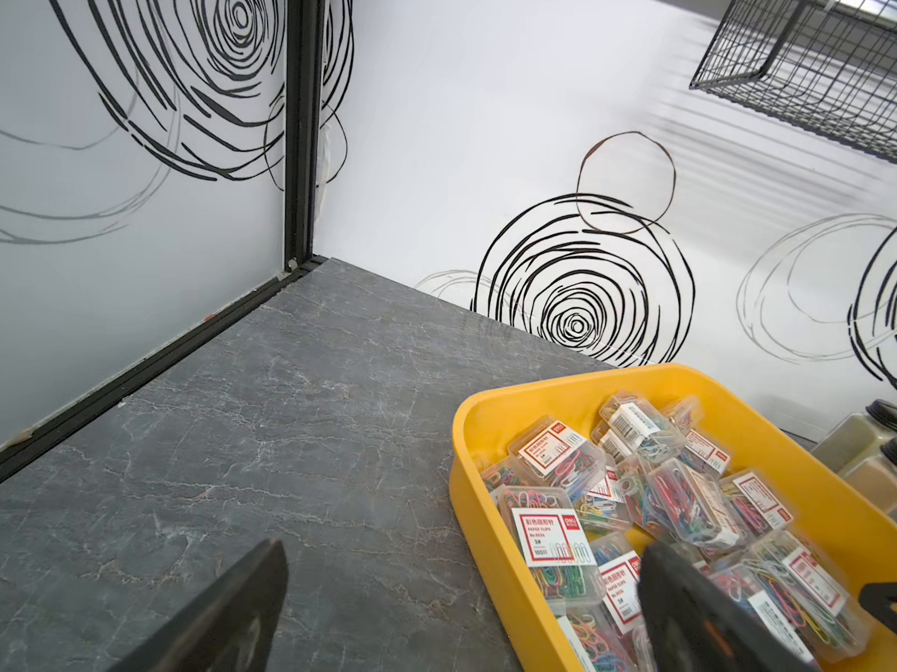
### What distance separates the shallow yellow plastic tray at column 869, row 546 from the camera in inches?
13.1 inches

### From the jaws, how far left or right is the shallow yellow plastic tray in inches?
Right by 14.1 inches

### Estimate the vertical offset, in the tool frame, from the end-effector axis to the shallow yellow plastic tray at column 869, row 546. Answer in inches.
Down by 8.5 inches

